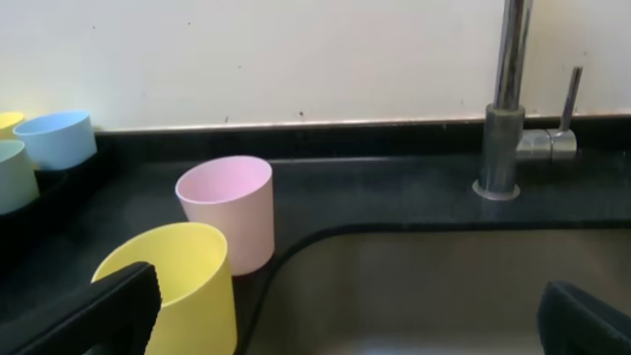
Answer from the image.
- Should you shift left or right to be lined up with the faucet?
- It's right for the faucet.
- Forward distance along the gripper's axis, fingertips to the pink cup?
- It's 15.9 centimetres.
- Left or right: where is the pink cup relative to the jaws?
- Going by the photo, left.
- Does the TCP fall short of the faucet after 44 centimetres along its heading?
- No
